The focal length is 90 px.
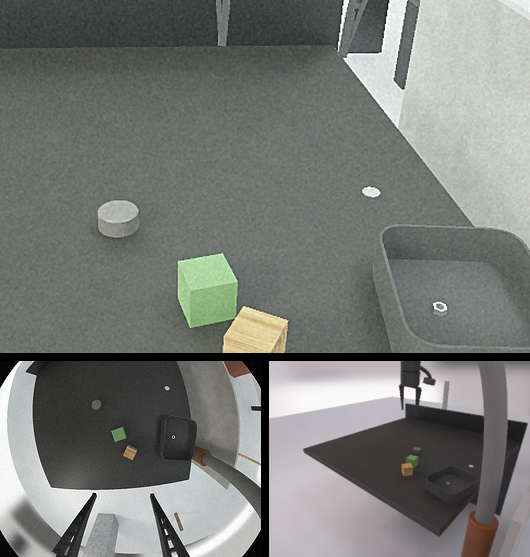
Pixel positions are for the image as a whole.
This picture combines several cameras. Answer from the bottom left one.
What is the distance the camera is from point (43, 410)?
34.2cm

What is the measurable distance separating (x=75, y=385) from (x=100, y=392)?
162 mm

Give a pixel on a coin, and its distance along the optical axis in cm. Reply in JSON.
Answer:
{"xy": [167, 388], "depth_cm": 30.1}

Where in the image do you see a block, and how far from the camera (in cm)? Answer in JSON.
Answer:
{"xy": [119, 434], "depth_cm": 33.9}

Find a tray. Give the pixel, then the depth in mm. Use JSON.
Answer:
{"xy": [181, 440], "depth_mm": 372}

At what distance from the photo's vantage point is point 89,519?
62.61 inches

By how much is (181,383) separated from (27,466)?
10.243ft

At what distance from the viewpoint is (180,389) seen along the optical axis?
29.6 centimetres

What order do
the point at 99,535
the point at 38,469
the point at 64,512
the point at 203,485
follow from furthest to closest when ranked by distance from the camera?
1. the point at 64,512
2. the point at 38,469
3. the point at 203,485
4. the point at 99,535

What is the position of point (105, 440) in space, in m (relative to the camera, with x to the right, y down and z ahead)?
(-0.109, -0.082, 0.394)

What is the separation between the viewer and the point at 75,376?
286 millimetres

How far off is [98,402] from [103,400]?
30mm

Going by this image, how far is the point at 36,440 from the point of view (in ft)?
1.335

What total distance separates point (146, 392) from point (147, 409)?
0.264ft

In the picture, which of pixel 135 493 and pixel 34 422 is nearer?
pixel 34 422

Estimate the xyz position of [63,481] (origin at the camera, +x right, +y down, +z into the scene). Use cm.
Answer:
(-44.4, 15.1, 49.0)

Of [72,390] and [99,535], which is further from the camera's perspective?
[99,535]

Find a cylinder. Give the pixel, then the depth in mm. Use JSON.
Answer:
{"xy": [96, 404], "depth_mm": 324}

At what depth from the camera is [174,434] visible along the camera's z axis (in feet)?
1.201

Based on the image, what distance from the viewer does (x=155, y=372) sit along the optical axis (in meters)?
0.278

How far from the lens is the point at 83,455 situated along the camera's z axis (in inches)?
16.64
